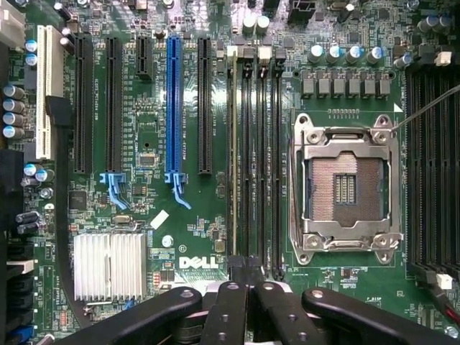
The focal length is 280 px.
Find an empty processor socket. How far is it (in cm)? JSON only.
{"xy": [344, 187], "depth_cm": 19.4}
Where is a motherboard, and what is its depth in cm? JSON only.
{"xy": [151, 137], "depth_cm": 19.4}
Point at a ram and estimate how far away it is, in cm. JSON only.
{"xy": [233, 151], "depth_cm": 19.3}
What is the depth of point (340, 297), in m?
0.097
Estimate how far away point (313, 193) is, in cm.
19.3
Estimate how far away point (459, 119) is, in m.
0.194
